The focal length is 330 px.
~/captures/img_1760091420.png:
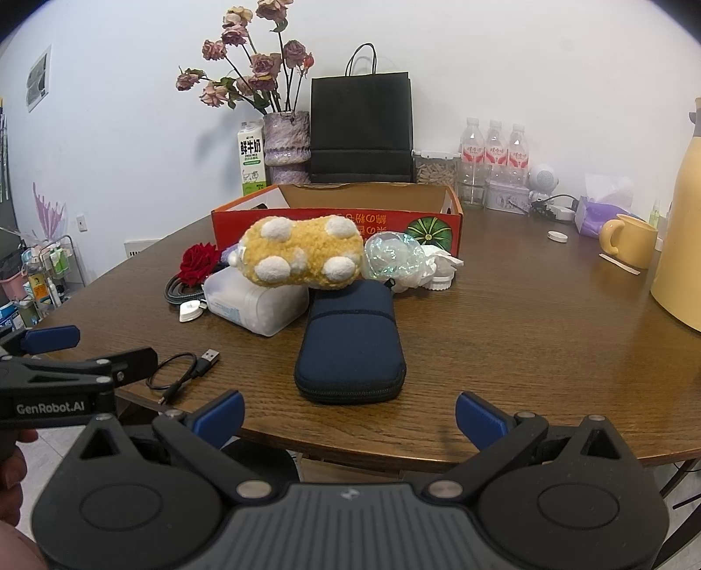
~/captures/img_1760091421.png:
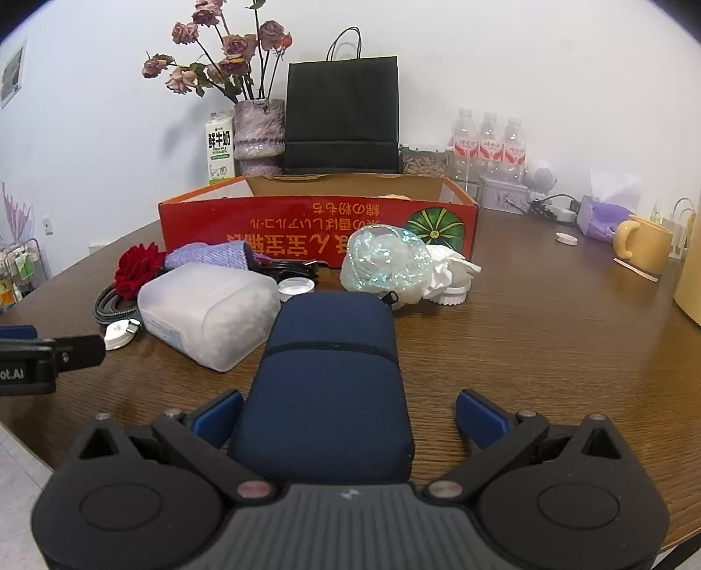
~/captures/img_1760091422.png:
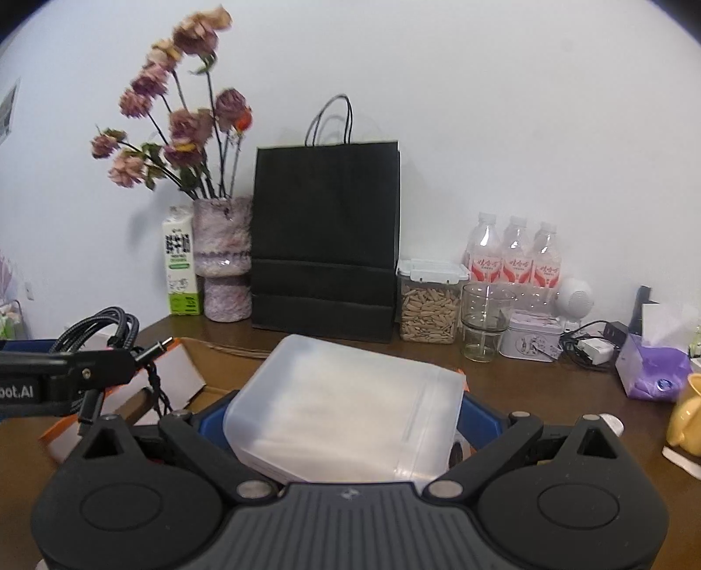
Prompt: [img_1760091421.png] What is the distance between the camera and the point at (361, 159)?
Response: Close to 0.652 m.

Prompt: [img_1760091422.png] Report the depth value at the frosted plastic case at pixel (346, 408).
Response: 0.108 m.

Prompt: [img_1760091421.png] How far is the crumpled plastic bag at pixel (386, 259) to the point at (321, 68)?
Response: 0.630 m or so.

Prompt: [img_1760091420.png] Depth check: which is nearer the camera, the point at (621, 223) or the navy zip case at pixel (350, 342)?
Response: Going with the navy zip case at pixel (350, 342).

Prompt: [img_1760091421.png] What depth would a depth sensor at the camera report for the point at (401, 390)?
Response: Close to 0.127 m.

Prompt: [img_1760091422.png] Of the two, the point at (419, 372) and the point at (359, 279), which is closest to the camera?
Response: That would be the point at (419, 372).

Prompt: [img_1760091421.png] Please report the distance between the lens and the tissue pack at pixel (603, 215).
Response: The camera is 0.479 m from the tissue pack at pixel (603, 215).

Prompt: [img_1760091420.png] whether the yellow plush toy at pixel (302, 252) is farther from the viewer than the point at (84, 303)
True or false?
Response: False

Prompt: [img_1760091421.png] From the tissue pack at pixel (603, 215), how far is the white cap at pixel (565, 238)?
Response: 0.162 m or so.

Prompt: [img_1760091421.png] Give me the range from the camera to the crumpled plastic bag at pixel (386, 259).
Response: Its depth is about 0.213 m.

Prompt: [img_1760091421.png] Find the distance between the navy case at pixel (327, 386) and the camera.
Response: Approximately 0.123 m.

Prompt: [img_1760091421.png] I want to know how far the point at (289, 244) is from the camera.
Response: 0.305 m from the camera.

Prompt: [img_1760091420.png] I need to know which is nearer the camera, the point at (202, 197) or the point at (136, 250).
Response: The point at (202, 197) is nearer.

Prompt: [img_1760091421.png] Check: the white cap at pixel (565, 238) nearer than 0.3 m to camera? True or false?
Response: False

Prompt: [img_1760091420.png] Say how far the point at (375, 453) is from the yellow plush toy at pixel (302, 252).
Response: It comes to 0.150 m.

